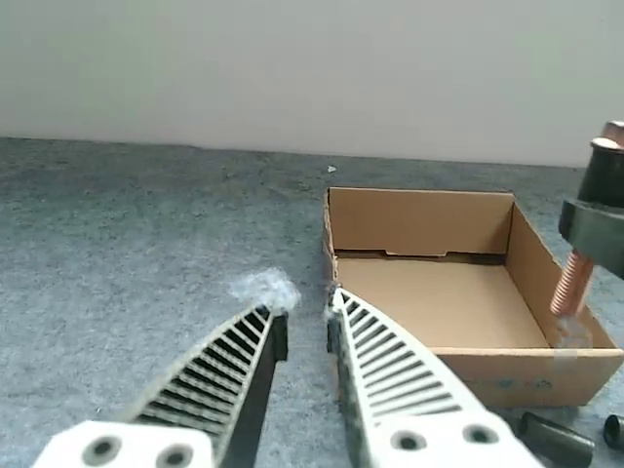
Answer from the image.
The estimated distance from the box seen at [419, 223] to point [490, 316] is 86 millimetres.
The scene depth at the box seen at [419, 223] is 349 millimetres.
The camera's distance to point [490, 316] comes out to 318 millimetres.
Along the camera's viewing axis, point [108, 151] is 456 millimetres out.
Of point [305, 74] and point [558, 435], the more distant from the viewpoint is point [305, 74].
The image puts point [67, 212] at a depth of 376 millimetres.
